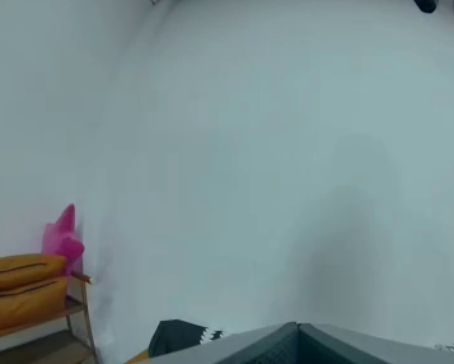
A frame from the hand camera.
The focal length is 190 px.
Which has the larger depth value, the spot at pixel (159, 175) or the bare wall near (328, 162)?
The spot at pixel (159, 175)
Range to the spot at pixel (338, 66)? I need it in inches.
26.7 inches
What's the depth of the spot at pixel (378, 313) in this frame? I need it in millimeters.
384 millimeters
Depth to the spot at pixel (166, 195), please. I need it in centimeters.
81.6 centimeters
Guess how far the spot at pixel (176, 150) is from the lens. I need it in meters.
0.853 meters
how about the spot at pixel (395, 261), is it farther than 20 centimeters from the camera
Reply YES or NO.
YES
